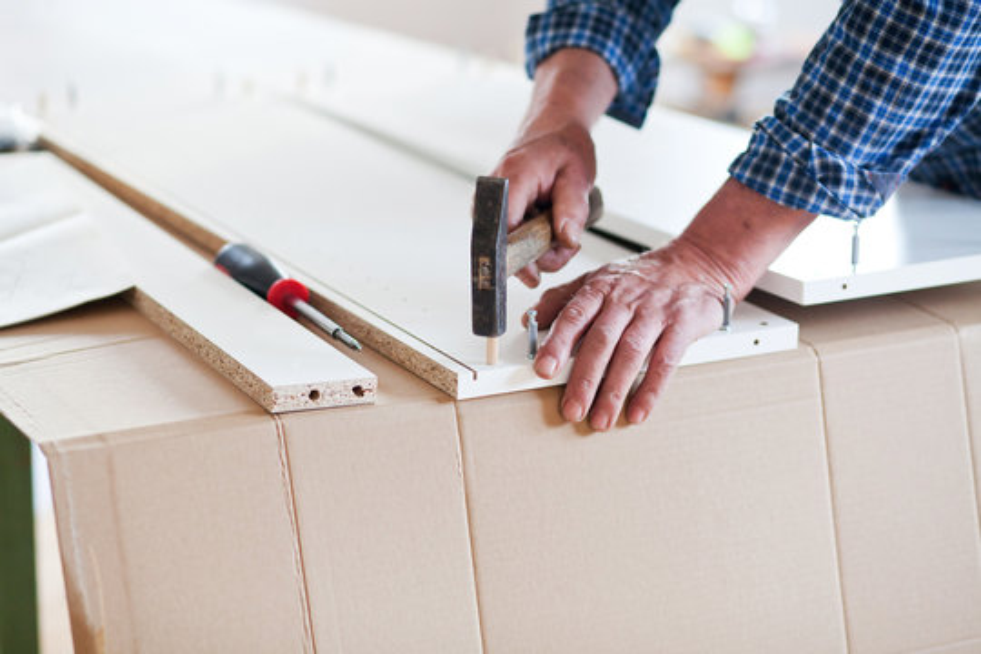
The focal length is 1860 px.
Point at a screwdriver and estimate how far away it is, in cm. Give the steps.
Location: (275, 287)
Edges: (222, 249), (360, 347)
Span in the image = √((360 - 222)² + (347 - 249)²) = 169 px
True span ≈ 12.5 cm
Distance from the camera = focal length · true span / span in the image = 1860 · 12.5 / 169 = 137.6 cm
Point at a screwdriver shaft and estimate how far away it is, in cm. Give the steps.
Location: (326, 324)
Edges: (293, 302), (360, 347)
Span in the image = √((360 - 293)² + (347 - 302)²) = 81 px
True span ≈ 5.6 cm
Distance from the camera = focal length · true span / span in the image = 1860 · 5.6 / 81 = 128.6 cm
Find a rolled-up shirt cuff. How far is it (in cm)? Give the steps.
Location: (809, 175)
Edges: (743, 153), (885, 200)
Span in the image = √((885 - 743)² + (200 - 153)²) = 150 px
True span ≈ 10.5 cm
Distance from the camera = focal length · true span / span in the image = 1860 · 10.5 / 150 = 130.2 cm
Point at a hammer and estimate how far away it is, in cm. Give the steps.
Location: (505, 255)
Edges: (487, 364), (505, 180)
Span in the image = √((505 - 487)² + (364 - 180)²) = 185 px
True span ≈ 11.9 cm
Distance from the camera = focal length · true span / span in the image = 1860 · 11.9 / 185 = 119.6 cm
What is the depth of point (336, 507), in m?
1.182
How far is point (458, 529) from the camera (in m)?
1.210
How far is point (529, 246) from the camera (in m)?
1.307
